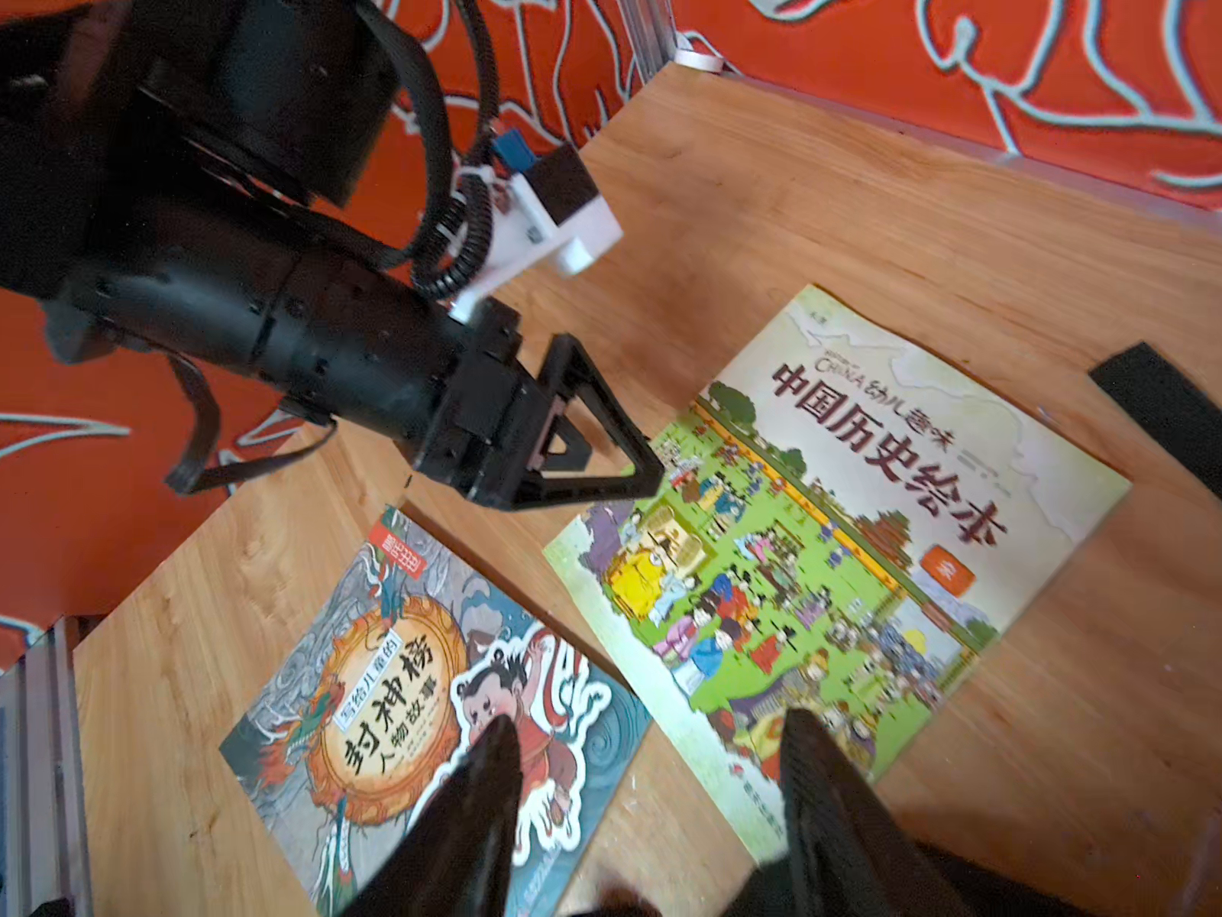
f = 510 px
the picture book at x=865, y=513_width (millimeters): 235
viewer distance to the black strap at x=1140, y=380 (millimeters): 252
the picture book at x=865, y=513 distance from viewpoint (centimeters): 26.4
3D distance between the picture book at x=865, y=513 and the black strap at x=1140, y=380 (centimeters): 14.5
